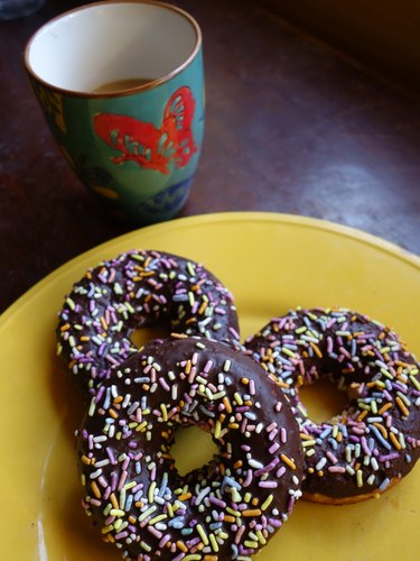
Q1. How far does the chocolate glazed donut seen at [139, 306] lie from the point of view of this shot (cm)?
A1. 44.1 cm

Q2. In terms of depth, which comes first from the camera: point [294, 370] or point [400, 100]?
A2. point [294, 370]

Q3. How distant is the chocolate glazed donut seen at [139, 306] from point [21, 391] (cm)?
A3. 6.8 cm

Q4. Checking: how far is point [21, 391] from my camera right now (cm)?
A4. 42.5 cm

